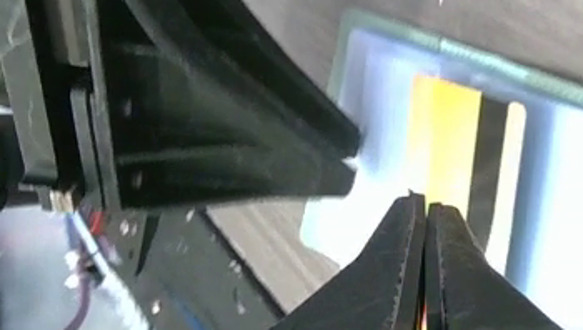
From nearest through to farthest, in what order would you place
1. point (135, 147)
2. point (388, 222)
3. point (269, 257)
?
point (388, 222) < point (135, 147) < point (269, 257)

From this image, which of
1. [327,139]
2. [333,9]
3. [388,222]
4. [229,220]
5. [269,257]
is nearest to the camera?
[388,222]

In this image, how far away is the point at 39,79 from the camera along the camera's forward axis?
0.222 meters

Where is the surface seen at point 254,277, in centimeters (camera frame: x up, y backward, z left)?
(-5.7, -38.5, 1.7)

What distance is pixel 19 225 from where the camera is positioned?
0.737 m

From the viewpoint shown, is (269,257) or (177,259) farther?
(177,259)

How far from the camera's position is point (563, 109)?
20.4cm

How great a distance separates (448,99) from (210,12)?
8.6 centimetres

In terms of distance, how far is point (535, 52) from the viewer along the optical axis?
0.217m

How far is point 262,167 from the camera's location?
0.845ft

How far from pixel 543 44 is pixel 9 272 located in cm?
67.7

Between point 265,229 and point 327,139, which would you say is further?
point 265,229

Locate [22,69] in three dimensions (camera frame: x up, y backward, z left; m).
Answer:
(0.027, -0.220, 0.074)

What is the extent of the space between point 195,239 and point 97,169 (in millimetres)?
188

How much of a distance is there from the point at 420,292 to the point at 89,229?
491 mm

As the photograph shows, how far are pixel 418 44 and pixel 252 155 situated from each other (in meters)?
0.072

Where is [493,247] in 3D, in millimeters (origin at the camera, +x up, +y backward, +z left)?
(-27, -230, -66)

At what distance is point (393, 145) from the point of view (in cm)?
26.9

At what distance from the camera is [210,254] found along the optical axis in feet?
1.363

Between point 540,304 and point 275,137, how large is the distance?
10.3cm

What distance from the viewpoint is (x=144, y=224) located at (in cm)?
47.3

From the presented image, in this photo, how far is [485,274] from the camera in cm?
9.8

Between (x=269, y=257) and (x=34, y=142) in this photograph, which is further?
(x=269, y=257)
